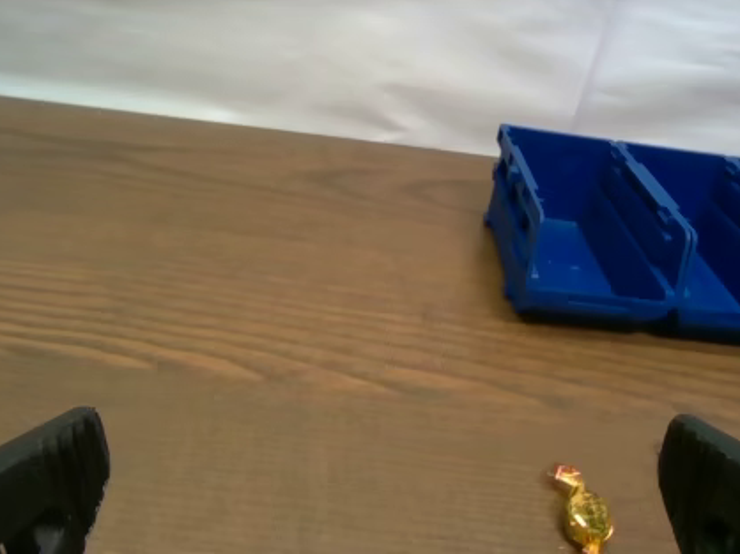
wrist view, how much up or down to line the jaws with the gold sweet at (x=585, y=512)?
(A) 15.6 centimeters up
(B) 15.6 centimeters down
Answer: B
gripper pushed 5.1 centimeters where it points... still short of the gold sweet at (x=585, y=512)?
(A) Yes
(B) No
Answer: A
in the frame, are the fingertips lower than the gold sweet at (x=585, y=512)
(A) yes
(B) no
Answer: B
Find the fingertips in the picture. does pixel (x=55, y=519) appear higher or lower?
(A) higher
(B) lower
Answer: B
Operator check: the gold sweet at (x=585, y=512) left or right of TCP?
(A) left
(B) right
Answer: B
